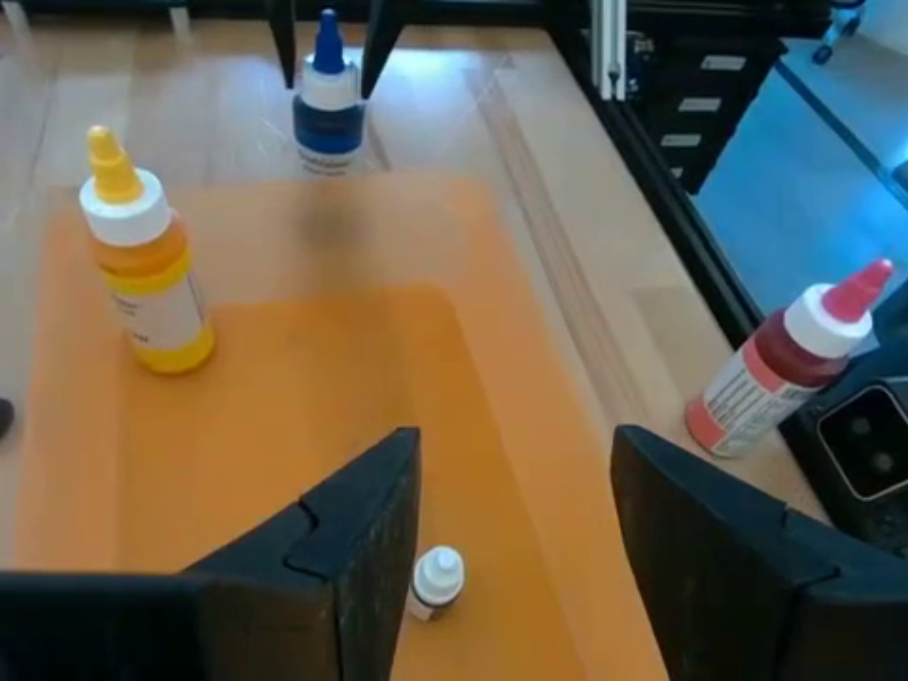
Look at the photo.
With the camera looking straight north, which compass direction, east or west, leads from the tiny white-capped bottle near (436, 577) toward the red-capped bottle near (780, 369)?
east
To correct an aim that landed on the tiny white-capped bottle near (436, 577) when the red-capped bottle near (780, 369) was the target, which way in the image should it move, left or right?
right
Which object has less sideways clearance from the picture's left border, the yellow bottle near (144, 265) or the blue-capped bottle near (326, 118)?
the yellow bottle
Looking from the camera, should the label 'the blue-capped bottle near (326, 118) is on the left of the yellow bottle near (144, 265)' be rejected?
yes
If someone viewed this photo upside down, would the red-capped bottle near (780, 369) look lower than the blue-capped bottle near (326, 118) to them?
no
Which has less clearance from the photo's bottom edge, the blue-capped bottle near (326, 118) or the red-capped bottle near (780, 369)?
the red-capped bottle
